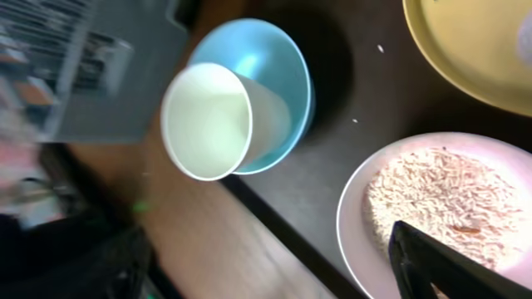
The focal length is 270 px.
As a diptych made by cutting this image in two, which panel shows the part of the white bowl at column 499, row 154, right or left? right
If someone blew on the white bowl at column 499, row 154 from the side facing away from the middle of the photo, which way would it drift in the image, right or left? left
